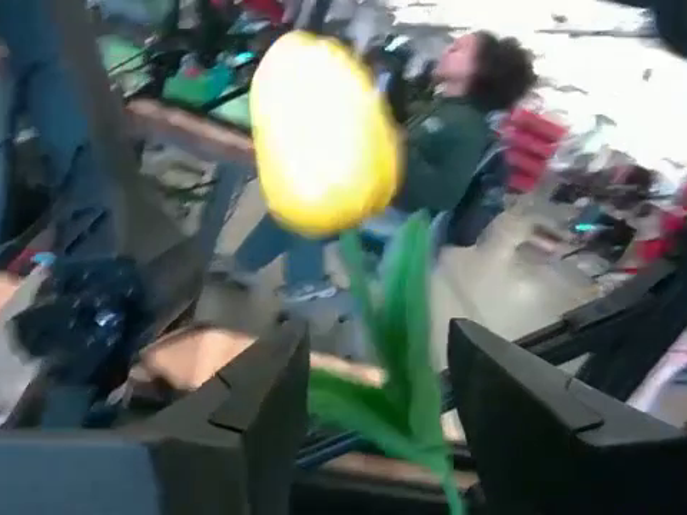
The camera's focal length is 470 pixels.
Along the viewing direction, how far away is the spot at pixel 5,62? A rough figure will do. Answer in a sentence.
The depth of the spot at pixel 5,62 is 25 cm.
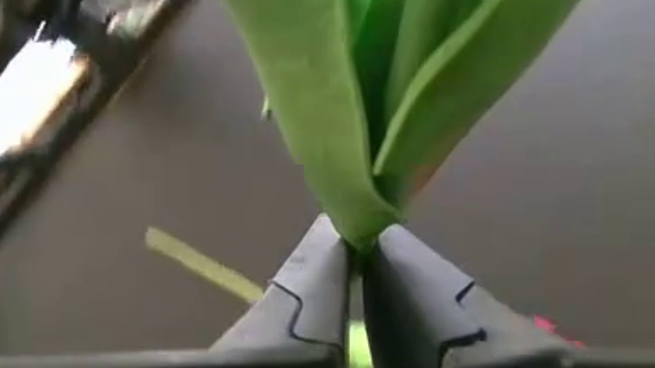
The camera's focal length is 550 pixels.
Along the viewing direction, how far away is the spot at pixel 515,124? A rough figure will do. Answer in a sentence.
The depth of the spot at pixel 515,124 is 29 cm.
